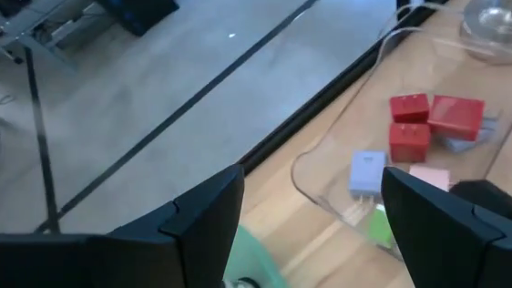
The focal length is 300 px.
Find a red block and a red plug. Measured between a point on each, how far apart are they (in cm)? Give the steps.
Red block: at (456, 114), depth ~ 34.8 cm
Red plug: at (410, 106), depth ~ 37.2 cm
Gap across the image ~ 4.7 cm
Depth gap = 37.2 - 34.8 = 2.4 cm
Straight-line distance = sqrt(gap across the image**2 + depth gap**2) = sqrt(4.7**2 + 2.4**2) = 5.3 cm
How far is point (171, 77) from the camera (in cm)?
210.1
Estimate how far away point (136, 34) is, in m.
2.544
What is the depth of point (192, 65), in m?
2.092
